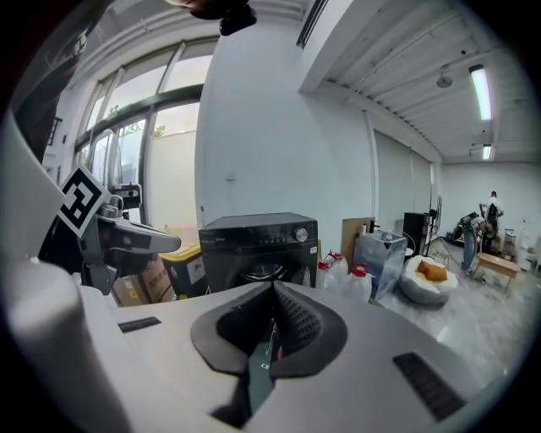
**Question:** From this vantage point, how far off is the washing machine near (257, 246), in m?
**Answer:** 0.60 metres

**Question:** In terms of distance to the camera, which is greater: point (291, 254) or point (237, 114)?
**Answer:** Point (237, 114)

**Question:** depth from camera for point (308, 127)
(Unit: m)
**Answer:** 1.35 metres

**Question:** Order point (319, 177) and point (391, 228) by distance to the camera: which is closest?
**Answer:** Point (319, 177)

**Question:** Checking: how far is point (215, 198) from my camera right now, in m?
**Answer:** 1.26 metres

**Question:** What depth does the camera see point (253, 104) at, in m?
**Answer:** 1.20 metres

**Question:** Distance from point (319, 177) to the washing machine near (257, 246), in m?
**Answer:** 1.23 metres

